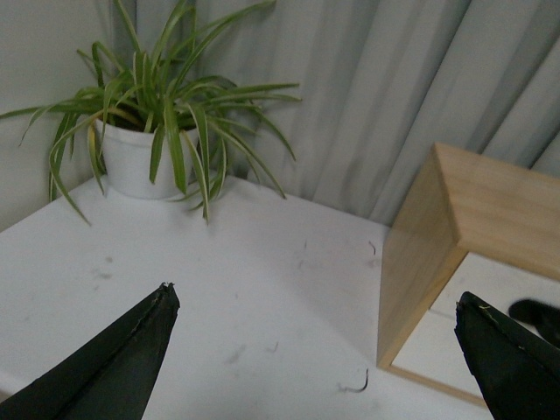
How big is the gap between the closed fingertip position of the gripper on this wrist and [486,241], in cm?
27.7

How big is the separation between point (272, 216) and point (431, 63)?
353 mm

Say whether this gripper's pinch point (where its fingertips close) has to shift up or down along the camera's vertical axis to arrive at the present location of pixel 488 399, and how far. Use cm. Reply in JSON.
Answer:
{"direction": "down", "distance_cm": 2.5}

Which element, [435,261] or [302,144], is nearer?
[435,261]

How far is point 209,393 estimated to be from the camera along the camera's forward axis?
0.358 meters

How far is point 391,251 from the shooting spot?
55.1cm

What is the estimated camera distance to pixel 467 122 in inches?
21.18

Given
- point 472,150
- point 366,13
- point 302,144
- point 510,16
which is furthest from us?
point 302,144

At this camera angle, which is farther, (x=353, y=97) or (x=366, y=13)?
(x=353, y=97)

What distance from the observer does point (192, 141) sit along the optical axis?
542 millimetres

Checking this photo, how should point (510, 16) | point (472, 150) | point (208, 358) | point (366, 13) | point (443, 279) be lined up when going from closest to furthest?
1. point (443, 279)
2. point (208, 358)
3. point (510, 16)
4. point (366, 13)
5. point (472, 150)

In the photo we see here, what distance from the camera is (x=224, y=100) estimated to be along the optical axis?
58.5 centimetres

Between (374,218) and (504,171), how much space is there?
0.248 m

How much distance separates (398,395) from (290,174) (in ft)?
1.393

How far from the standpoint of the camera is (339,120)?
1.981ft

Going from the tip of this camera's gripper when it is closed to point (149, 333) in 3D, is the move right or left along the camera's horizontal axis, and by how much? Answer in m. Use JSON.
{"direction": "left", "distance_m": 0.040}

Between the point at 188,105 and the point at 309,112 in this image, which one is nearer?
the point at 188,105

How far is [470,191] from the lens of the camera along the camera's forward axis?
15.74 inches

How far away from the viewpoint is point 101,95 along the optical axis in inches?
20.03

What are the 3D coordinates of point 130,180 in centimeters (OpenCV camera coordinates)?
(-24.2, -5.6, 56.5)

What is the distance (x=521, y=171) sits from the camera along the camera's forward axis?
50.1cm

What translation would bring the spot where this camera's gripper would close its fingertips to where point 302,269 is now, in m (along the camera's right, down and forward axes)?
(0.025, 0.063, 0.439)

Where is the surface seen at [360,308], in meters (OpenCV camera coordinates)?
(0.115, 0.134, 0.501)

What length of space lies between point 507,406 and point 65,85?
1.991 ft

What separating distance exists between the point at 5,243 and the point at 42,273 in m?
0.082

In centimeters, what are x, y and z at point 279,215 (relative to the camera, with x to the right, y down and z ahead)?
(-0.1, 0.1, 64.6)

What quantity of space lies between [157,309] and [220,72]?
23.35 inches
